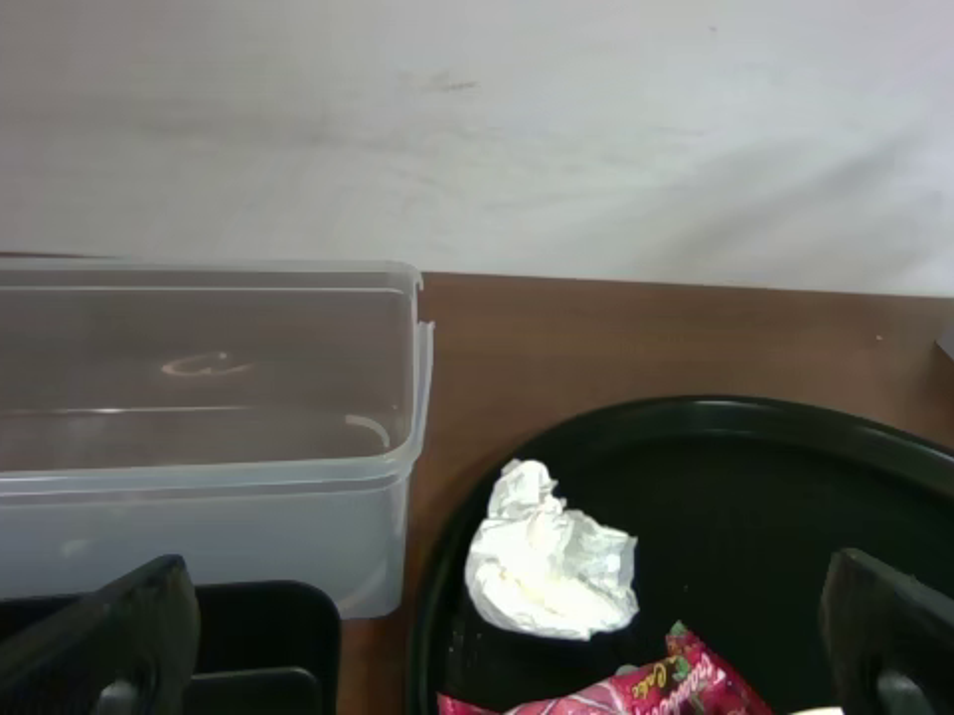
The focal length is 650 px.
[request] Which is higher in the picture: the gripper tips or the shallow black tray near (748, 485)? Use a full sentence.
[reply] In the picture, the shallow black tray near (748, 485) appears higher than the gripper tips.
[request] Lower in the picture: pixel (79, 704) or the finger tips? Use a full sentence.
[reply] Pixel (79, 704) is lower in the picture.
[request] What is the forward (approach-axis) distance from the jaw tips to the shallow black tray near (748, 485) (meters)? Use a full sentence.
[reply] Moving straight along its axis, the tool tip reaches the level of the shallow black tray near (748, 485) after 0.238 meters.
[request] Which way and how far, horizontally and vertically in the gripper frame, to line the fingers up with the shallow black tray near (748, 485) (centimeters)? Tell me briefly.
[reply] Move the gripper 13.5 centimeters right and 16.2 centimeters down.
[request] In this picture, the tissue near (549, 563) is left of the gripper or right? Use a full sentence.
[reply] In the photo, the tissue near (549, 563) is found to the right of the gripper.
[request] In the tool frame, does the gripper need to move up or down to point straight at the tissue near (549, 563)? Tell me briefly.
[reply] The gripper should go down.
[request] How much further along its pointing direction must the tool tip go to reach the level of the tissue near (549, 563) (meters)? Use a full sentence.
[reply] Along where the gripper points, the separation between its tips and the tissue near (549, 563) is 0.146 meters.
